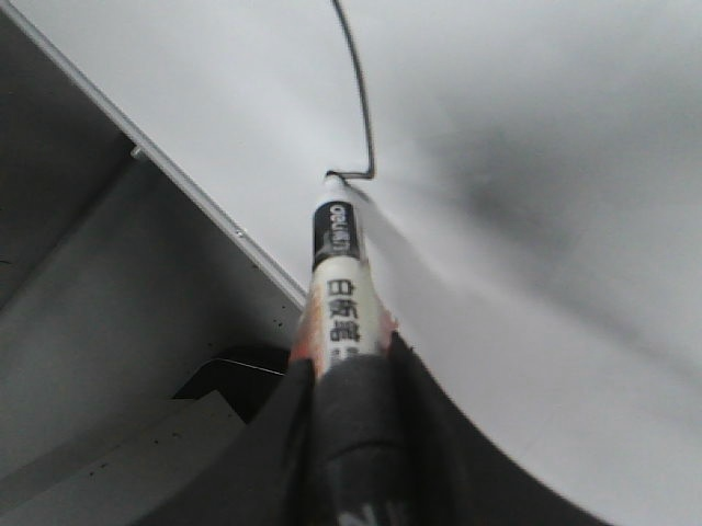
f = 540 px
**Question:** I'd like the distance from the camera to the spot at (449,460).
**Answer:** approximately 0.073 m

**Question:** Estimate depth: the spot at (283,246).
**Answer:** approximately 0.260 m

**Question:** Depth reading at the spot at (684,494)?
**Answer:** approximately 0.144 m

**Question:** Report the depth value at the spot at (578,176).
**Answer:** approximately 0.114 m

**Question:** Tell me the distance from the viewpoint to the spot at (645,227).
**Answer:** approximately 0.110 m

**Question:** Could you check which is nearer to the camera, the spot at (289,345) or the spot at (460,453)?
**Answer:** the spot at (460,453)

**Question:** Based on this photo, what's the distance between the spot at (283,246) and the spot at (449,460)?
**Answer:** approximately 0.195 m

